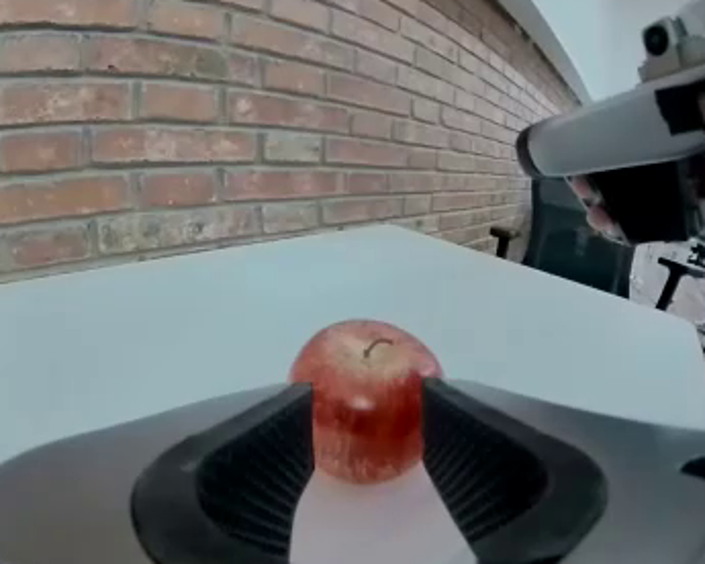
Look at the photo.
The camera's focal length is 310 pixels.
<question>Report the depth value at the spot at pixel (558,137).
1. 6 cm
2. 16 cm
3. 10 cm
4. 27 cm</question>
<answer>3</answer>
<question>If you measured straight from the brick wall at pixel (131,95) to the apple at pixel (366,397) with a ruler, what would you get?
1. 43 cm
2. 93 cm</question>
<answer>1</answer>
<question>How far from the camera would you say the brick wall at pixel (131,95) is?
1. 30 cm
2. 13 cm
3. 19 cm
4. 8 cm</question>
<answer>1</answer>
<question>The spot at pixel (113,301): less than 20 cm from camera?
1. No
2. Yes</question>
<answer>1</answer>
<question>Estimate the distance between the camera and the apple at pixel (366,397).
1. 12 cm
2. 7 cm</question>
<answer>1</answer>
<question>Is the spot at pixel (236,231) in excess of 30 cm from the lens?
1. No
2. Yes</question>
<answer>2</answer>
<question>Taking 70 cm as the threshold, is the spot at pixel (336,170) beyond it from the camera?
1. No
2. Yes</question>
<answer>1</answer>
